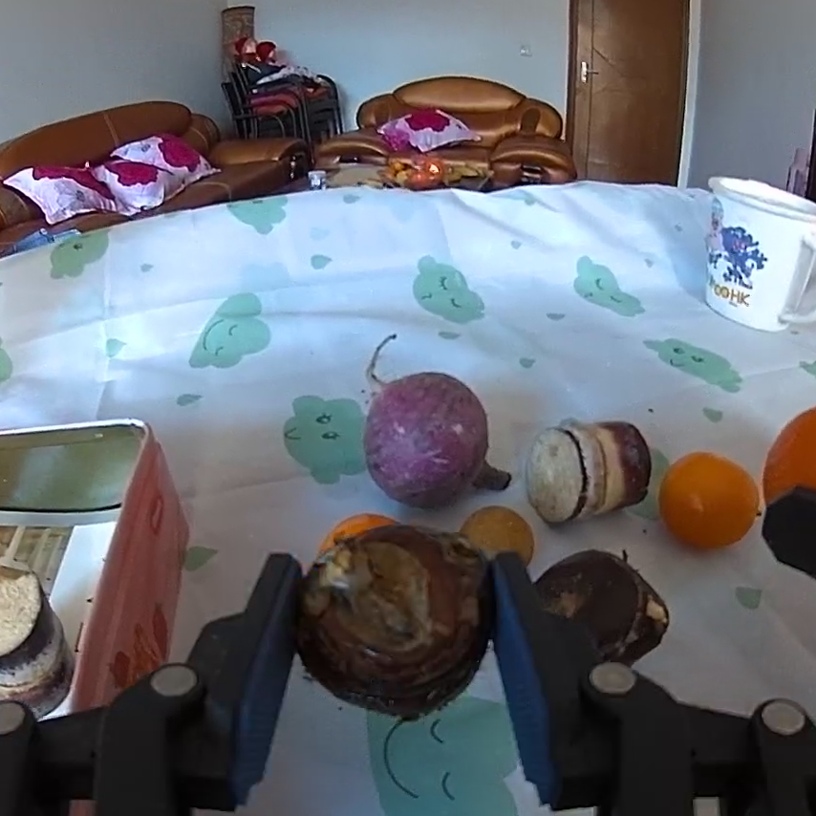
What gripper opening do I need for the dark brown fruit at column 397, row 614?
0.035 metres

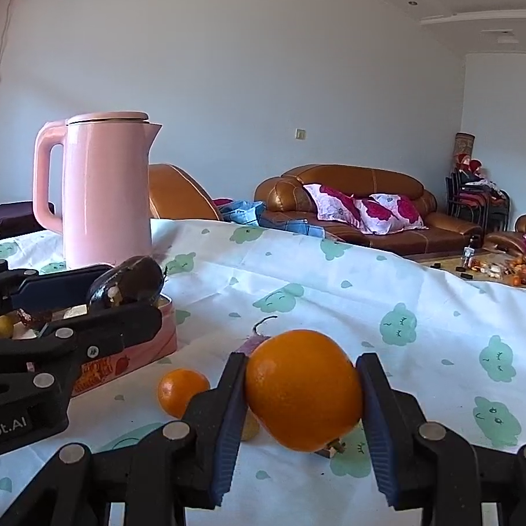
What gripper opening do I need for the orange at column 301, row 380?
0.033 metres

